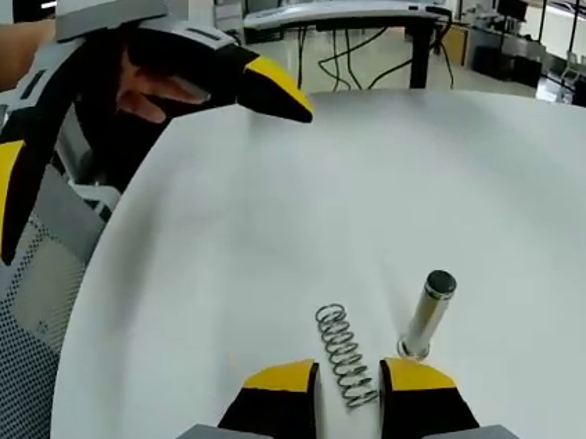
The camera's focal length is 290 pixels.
How far is point x=220, y=117 from where the picture was taken, in inches?
16.1
Find the depth of point x=455, y=107. In inches, please.
14.8
Given 10 inches, is point x=119, y=295 nearer the camera than that?
yes
Compare the depth of point x=457, y=233 and point x=439, y=184; which is closer to the camera?
point x=457, y=233
